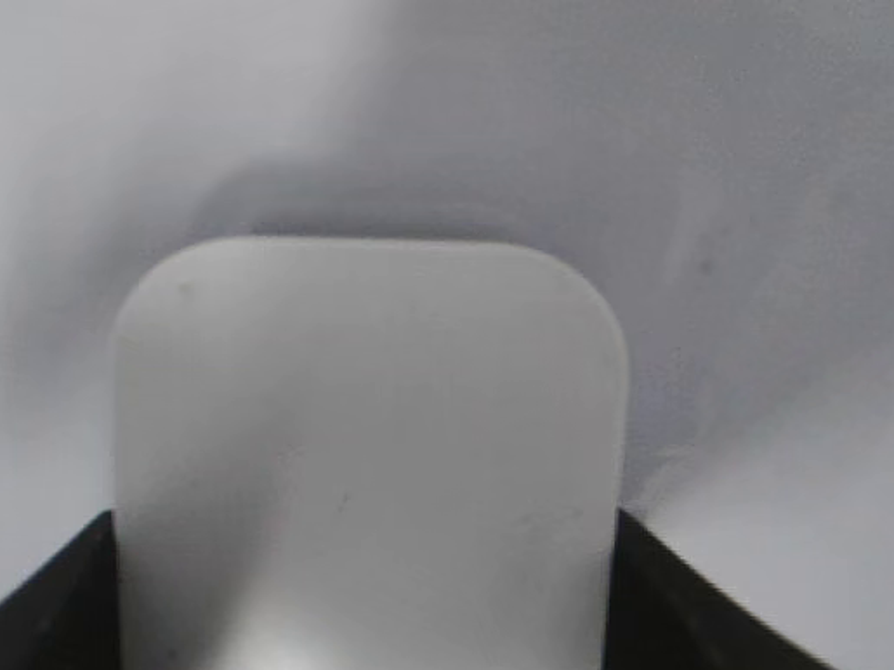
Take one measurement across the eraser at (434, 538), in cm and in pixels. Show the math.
Physical size ≈ 6.1 cm
Endpoints: (117, 533), (611, 542)
Size in the image = √((611 - 117)² + (542 - 533)²) = 494 px
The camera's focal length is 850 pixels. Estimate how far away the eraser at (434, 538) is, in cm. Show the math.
Depth = focal length × physical size / size in the image = 850 × 6.1 / 494 = 10.5 cm
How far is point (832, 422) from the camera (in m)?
0.132
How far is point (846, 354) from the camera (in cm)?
12.8
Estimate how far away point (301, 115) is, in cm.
11.7
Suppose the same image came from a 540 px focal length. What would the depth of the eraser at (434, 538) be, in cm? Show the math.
Depth = focal length × physical size / size in the image = 540 × 6.1 / 494 = 6.7 cm
